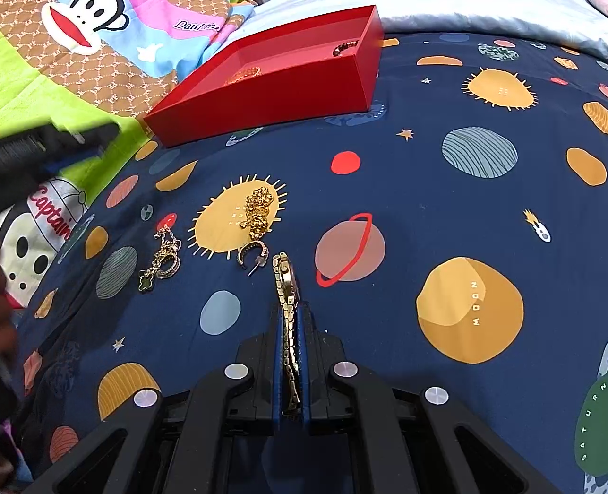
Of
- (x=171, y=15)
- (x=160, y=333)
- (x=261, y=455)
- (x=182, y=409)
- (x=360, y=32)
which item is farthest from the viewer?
(x=171, y=15)

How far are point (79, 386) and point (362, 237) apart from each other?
207mm

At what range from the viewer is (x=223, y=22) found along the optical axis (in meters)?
0.500

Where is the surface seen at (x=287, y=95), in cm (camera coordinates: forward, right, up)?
(21.2, -1.2, 12.1)

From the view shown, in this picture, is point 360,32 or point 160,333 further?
point 360,32

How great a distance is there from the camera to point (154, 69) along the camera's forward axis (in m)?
0.420

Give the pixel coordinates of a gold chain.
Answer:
(259, 210)

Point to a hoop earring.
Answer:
(253, 253)

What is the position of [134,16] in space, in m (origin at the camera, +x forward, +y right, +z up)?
(0.398, -0.355, 0.495)

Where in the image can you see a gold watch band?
(286,302)

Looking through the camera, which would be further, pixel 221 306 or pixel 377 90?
pixel 377 90

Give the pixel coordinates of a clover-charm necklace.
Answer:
(164, 257)

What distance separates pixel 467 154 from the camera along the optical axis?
152 millimetres

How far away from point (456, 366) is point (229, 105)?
254 millimetres

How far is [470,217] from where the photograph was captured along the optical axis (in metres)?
0.129

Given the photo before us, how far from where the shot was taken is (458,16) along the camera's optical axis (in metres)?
0.261

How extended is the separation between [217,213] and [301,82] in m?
0.118

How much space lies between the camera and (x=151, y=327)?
5.98 inches

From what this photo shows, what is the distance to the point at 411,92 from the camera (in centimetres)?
20.7

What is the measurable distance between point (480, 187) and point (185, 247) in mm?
185

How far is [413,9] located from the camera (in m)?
0.293
